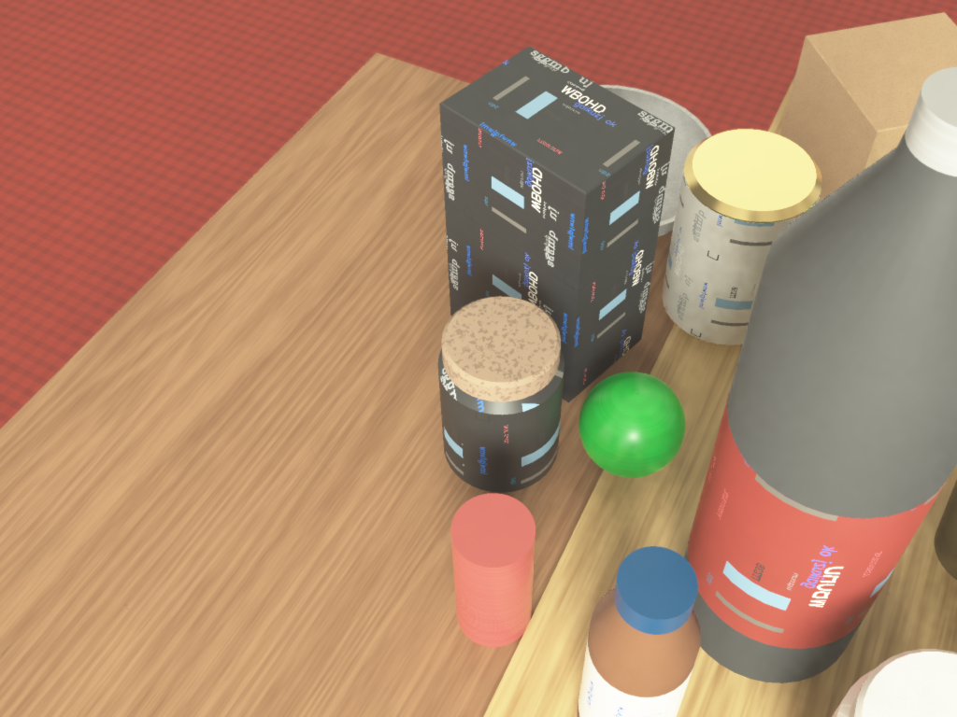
The camera is separated from the box near x=555, y=203 by 52.4cm.
The jar near x=501, y=393 has a depth from the camera of 52.0cm.
The depth gap between the cylinder near x=493, y=568 and the farther ball near x=632, y=425 is 8.1cm.
